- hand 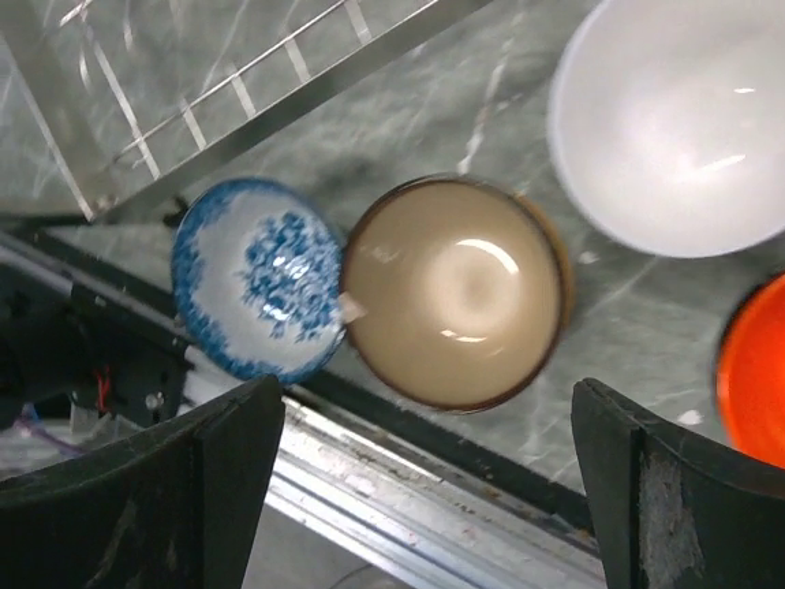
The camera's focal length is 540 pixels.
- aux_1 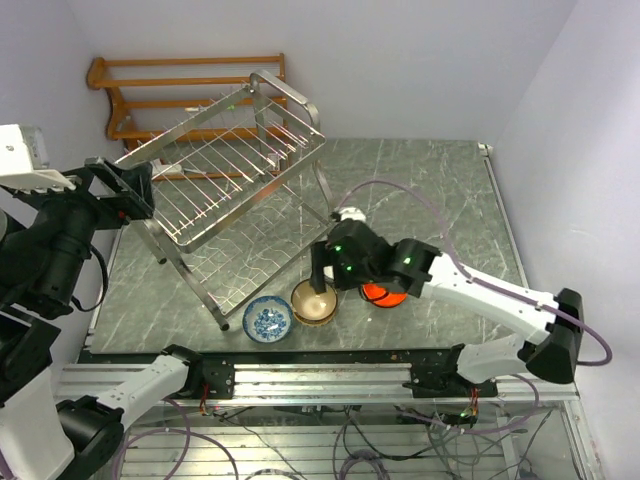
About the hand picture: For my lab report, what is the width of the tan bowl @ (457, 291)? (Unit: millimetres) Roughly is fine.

110 mm wide.

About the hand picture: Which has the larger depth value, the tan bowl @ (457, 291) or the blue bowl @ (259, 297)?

The blue bowl.

